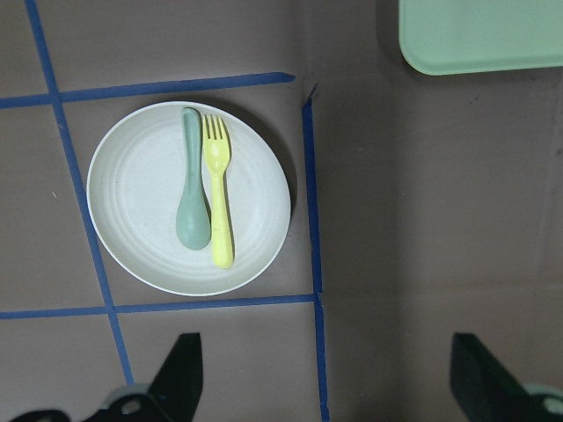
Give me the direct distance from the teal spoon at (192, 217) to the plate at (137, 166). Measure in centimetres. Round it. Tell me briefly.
As the crow flies, the teal spoon at (192, 217) to the plate at (137, 166) is 8 cm.

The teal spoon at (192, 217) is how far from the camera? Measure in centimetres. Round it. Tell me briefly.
From where the picture was taken, the teal spoon at (192, 217) is about 42 cm away.

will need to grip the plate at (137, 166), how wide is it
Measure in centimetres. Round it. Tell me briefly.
The real-world width of the plate at (137, 166) is close to 20 cm.

